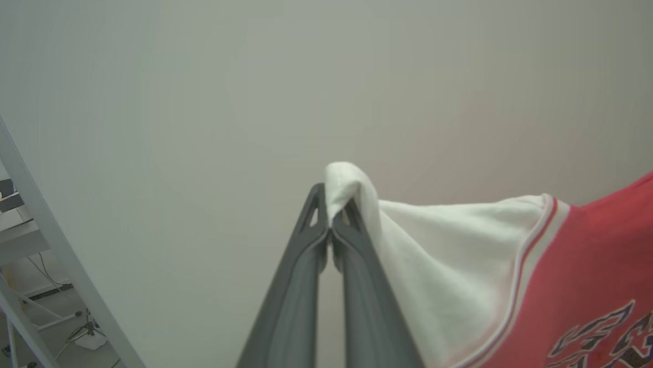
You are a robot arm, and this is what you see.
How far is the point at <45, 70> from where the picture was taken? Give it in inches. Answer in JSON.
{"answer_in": 9.9}

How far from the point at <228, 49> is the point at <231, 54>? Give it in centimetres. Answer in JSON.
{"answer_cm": 0.6}

